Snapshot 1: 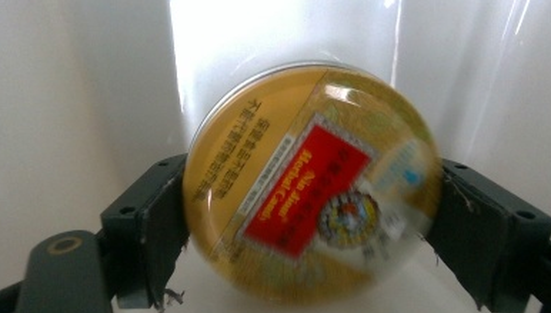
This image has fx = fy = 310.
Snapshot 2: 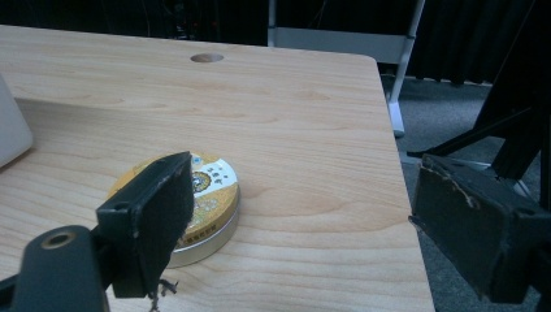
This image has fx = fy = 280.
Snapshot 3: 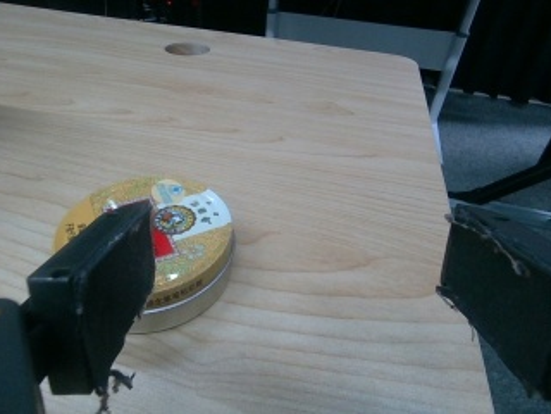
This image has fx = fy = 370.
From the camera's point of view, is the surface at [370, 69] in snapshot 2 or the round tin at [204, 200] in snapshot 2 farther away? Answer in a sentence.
I'd go with the surface at [370, 69] in snapshot 2.
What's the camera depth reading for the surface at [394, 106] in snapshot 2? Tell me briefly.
148.2 centimeters.
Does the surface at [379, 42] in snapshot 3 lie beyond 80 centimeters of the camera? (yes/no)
Yes.
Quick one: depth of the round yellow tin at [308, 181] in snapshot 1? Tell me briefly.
6.8 centimeters from the camera.
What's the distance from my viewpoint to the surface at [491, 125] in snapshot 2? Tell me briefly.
About 106.0 centimeters.
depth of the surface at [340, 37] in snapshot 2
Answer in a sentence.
The camera is 139.2 centimeters from the surface at [340, 37] in snapshot 2.
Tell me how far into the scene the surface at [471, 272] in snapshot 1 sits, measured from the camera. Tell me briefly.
Depth: 7.2 centimeters.
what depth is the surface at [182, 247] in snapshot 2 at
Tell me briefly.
Roughly 13.2 centimeters from the viewpoint.
